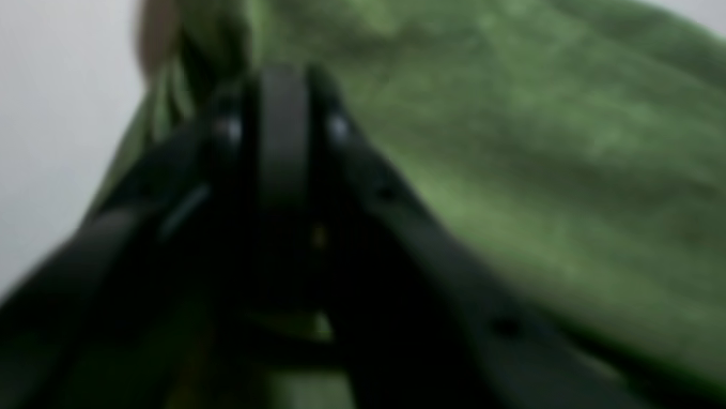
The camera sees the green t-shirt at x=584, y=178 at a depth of 146 mm.
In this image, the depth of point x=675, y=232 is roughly 153 mm.
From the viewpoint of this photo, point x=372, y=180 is 92 mm away.
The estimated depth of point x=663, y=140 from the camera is 151 mm.
